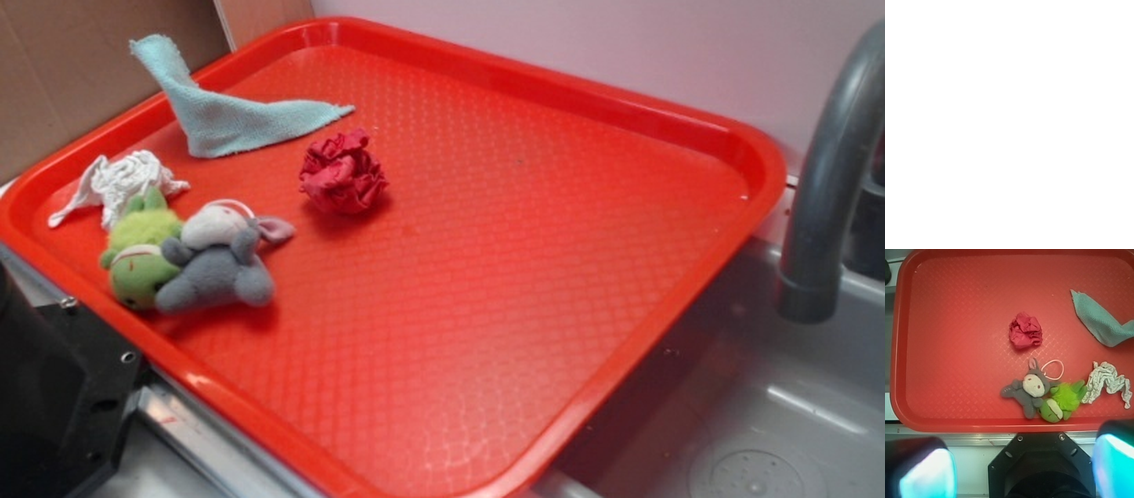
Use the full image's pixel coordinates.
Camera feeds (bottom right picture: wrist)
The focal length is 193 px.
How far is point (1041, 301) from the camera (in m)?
0.302
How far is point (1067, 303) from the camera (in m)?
0.303
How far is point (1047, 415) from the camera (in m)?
0.263
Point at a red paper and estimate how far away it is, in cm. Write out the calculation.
Pixel: (1026, 331)
Opposite edges: (1020, 312), (1028, 347)
Apparent size = √((1028 − 1020)² + (347 − 312)²) = 36 px
Real size ≈ 4.8 cm
Depth = focal length × real size ÷ apparent size = 193 × 4.8 ÷ 36 = 25.7 cm
